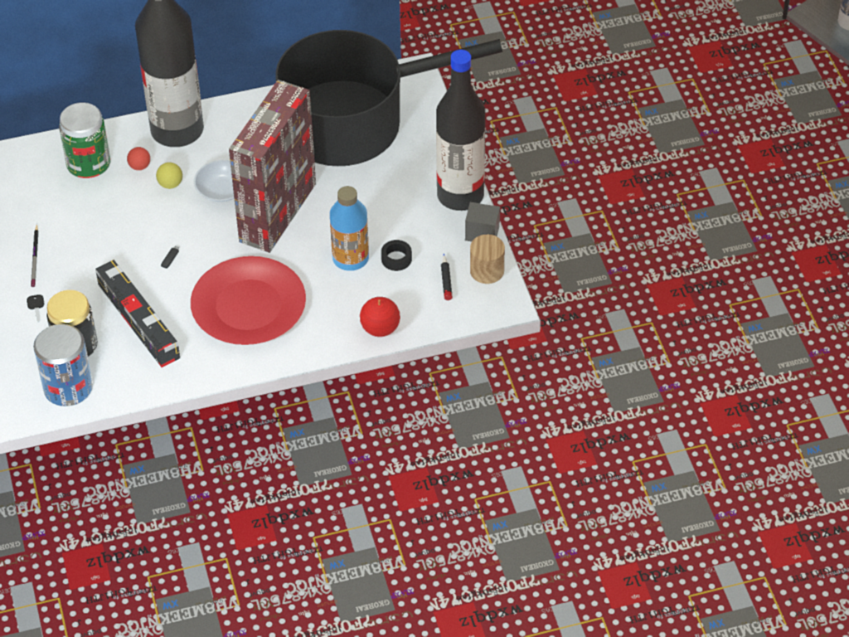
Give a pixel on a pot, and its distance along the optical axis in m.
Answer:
(356, 90), 3.813 m

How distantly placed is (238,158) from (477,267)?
0.402 metres

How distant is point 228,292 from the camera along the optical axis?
3.539m

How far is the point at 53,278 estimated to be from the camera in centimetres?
356.6

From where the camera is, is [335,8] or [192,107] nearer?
[192,107]

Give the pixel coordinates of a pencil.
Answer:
(34, 257)

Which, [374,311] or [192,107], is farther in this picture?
[192,107]

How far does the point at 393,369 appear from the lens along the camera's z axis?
14.641ft

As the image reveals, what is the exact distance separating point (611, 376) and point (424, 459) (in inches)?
16.15

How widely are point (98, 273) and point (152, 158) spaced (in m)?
0.286

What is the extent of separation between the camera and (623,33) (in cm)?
505.0

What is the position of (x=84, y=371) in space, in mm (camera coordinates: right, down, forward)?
(-499, 77, 3369)

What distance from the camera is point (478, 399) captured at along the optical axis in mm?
4414

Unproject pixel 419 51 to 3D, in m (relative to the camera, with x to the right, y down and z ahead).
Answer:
(-0.012, -0.584, 5.023)

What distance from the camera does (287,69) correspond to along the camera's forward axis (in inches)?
147.18

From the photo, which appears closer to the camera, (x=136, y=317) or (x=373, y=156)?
(x=136, y=317)

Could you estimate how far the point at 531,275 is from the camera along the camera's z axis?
4610 millimetres

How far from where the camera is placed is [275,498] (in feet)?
14.015

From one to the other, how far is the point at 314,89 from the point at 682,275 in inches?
43.13
